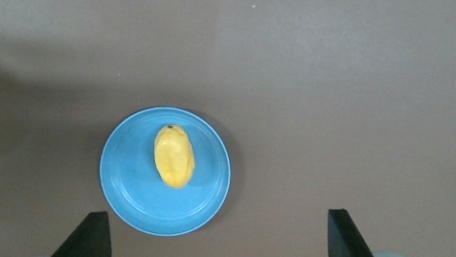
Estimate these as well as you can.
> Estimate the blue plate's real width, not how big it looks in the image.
I'd estimate 196 mm.
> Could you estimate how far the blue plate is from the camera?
About 572 mm from the camera.
